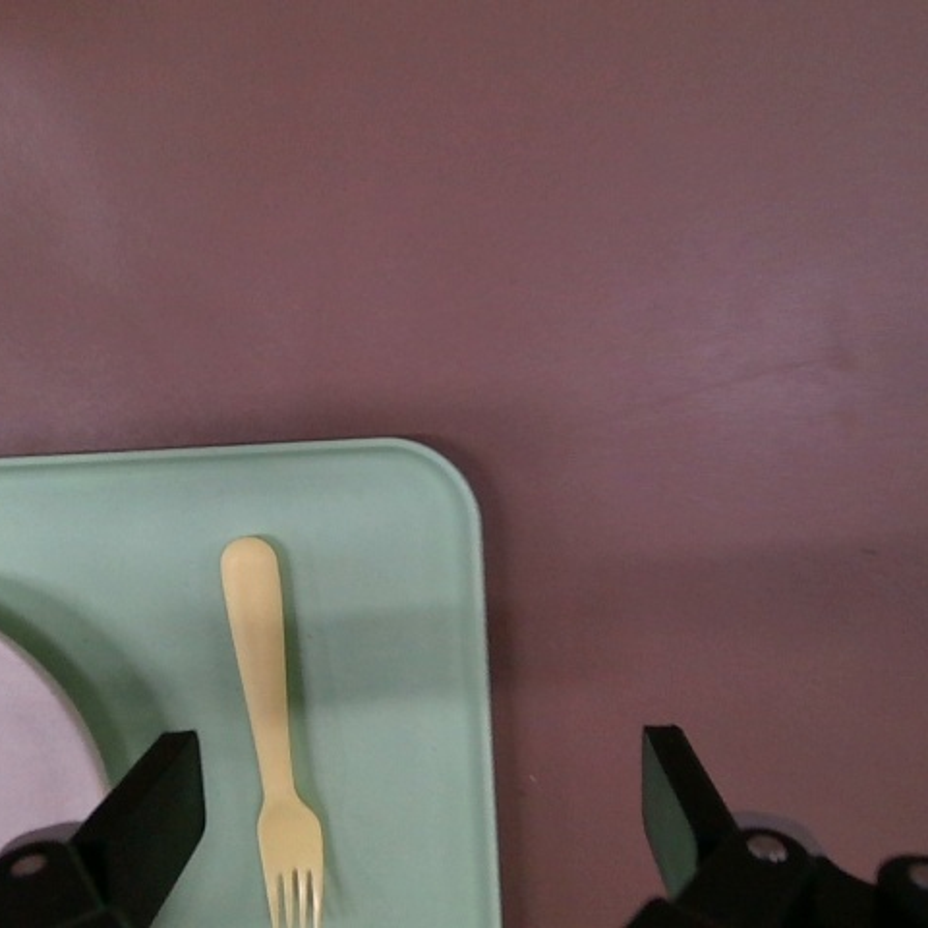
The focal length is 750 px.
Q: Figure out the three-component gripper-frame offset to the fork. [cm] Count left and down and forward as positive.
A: (6.2, 10.2, 12.5)
